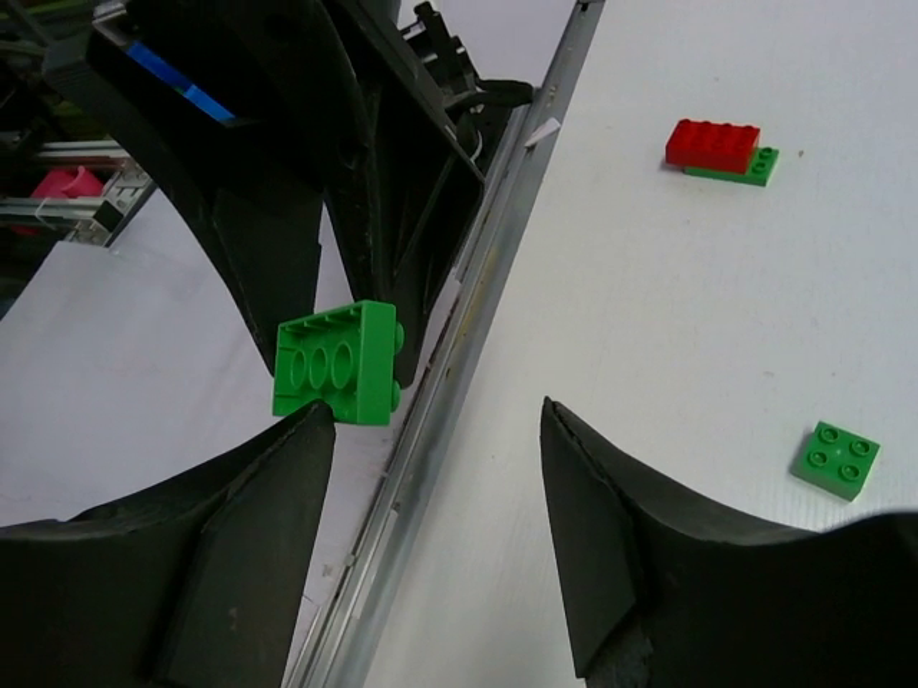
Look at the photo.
If the image's left-right axis were kept as is, which side of the green lego at 336,354 would the small green brick at 763,161 be on: left or right? right
Which direction, left or right, would a camera pan that heads away from the small green brick at 763,161? left
